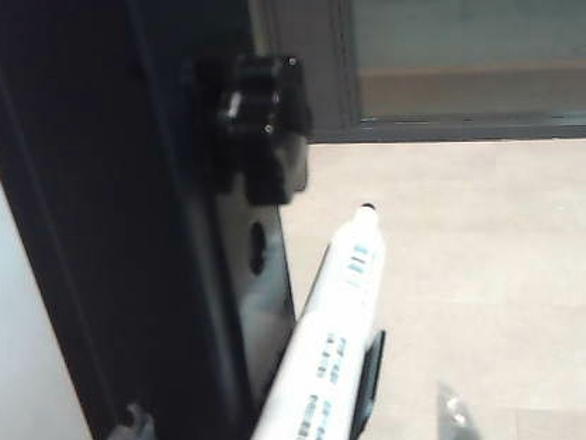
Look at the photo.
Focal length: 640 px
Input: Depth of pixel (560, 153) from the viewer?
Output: Around 206.8 cm.
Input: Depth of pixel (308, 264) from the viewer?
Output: Around 168.5 cm.
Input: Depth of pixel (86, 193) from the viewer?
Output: Around 8.4 cm.
